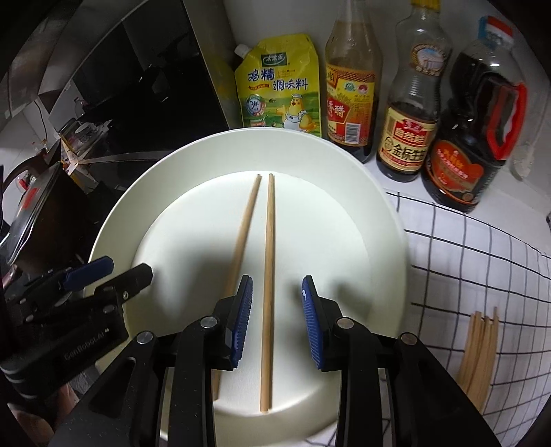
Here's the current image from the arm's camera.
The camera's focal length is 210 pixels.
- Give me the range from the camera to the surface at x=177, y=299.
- about 18.4 centimeters
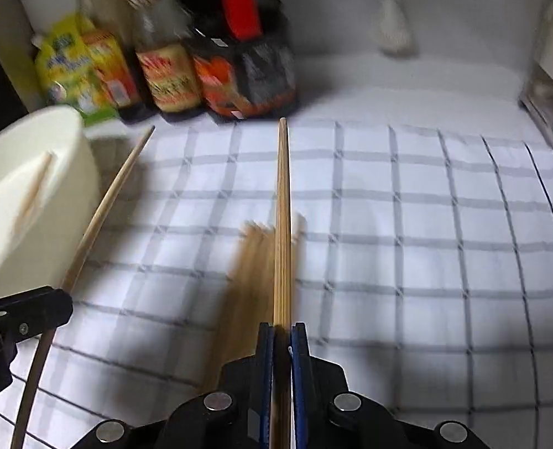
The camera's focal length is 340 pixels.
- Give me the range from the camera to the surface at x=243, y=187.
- about 28.5 centimeters
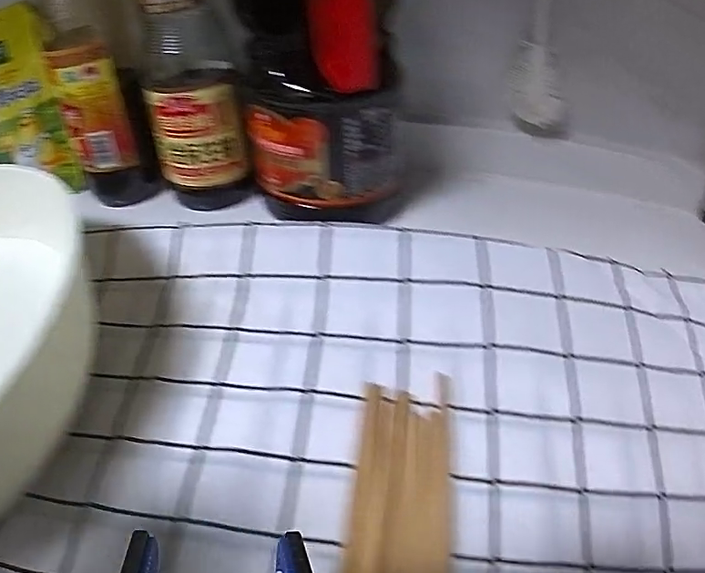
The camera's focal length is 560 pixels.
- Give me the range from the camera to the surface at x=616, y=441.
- about 26.2 centimeters
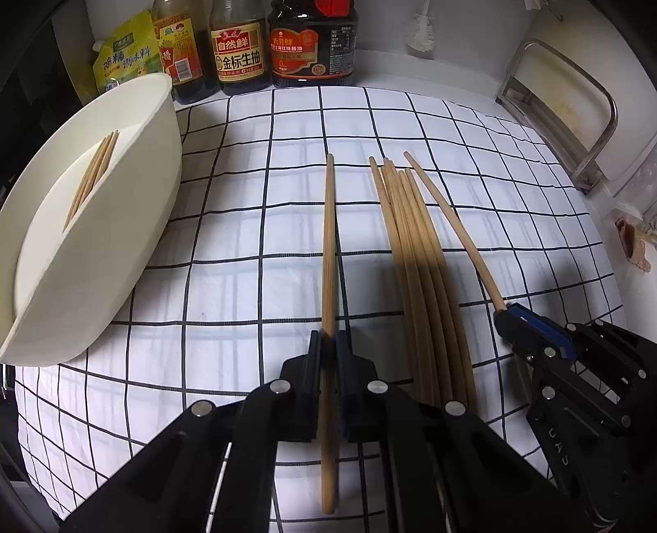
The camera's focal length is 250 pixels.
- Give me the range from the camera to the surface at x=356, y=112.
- about 20.2 centimeters
